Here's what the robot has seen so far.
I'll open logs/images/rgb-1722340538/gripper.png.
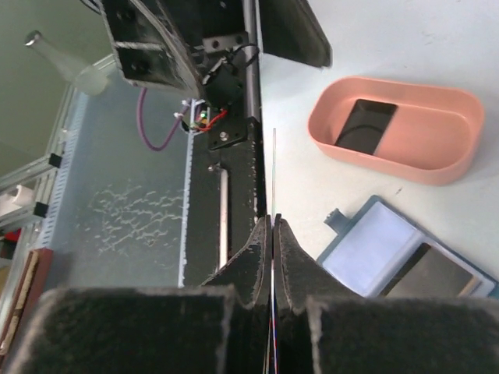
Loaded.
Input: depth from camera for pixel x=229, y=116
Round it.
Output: 0.55 m, roughly.
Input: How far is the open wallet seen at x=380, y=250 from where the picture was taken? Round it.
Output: The depth is 0.34 m.
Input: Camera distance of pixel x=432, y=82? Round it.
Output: Its depth is about 0.40 m.
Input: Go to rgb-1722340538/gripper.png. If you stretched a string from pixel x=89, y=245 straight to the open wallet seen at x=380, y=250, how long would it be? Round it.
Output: Estimated: 0.50 m.
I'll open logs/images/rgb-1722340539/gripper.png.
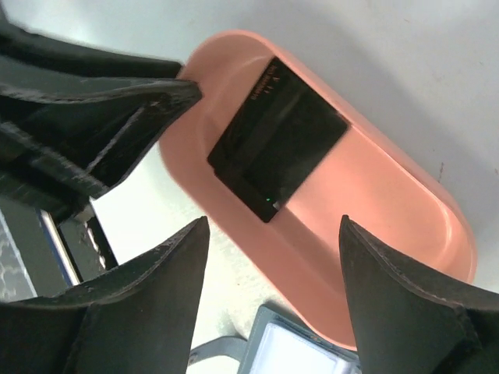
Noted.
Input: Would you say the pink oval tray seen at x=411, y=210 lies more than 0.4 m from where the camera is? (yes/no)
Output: No.
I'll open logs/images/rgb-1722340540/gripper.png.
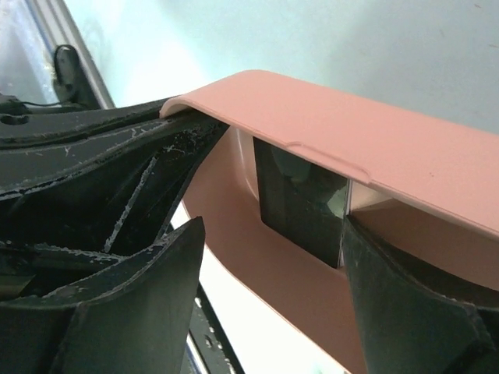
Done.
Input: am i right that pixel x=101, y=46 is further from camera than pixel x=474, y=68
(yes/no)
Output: Yes.
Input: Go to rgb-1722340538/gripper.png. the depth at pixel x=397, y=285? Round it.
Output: 0.32 m, roughly.
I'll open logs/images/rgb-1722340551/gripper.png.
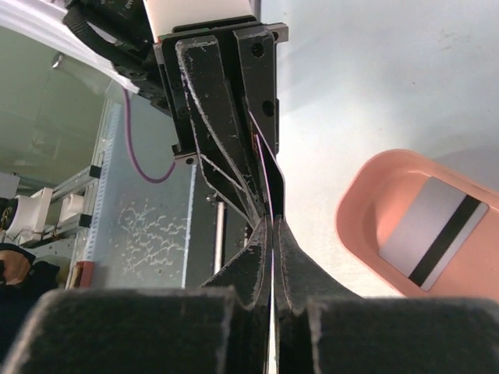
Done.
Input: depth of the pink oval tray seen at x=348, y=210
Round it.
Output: 0.31 m or so.
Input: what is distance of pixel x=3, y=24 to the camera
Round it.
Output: 0.36 m or so.
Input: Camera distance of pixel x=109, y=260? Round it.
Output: I'd estimate 0.68 m.
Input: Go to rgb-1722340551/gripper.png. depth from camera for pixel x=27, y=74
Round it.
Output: Approximately 1.44 m.
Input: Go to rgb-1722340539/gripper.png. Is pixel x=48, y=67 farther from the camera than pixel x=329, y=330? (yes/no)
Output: No.
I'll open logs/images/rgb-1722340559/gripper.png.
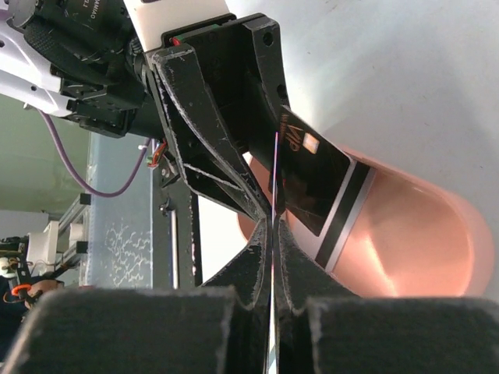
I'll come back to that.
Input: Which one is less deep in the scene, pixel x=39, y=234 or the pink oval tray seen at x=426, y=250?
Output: The pink oval tray seen at x=426, y=250 sits closer.
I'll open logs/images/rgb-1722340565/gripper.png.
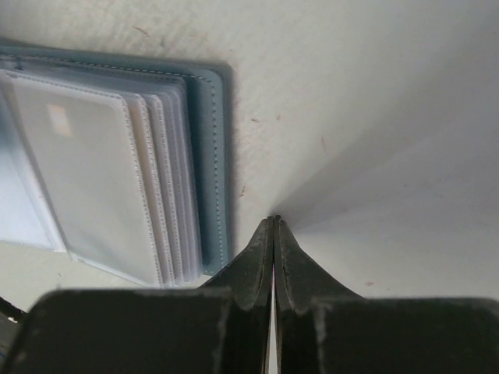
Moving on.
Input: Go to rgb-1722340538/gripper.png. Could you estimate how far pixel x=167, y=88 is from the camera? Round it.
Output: The depth is 0.20 m.
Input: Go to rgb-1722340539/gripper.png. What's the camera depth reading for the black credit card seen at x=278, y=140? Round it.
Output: 0.22 m.
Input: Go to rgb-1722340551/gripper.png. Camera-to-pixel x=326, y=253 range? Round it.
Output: It's about 0.35 m away.
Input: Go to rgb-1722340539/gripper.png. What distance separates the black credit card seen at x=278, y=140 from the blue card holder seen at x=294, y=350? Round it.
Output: About 0.15 m, straight-line.
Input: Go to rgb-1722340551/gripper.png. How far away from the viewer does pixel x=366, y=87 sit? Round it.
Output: It's roughly 0.37 m from the lens.
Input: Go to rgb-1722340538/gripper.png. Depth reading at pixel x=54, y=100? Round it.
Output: It's roughly 1.14 m from the lens.
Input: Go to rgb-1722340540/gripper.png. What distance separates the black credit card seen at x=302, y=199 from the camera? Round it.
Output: Its depth is about 0.15 m.
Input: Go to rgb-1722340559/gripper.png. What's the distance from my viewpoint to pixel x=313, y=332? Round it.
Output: 0.03 m from the camera.
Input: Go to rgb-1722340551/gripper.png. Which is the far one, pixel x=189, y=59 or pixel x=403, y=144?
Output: pixel x=403, y=144
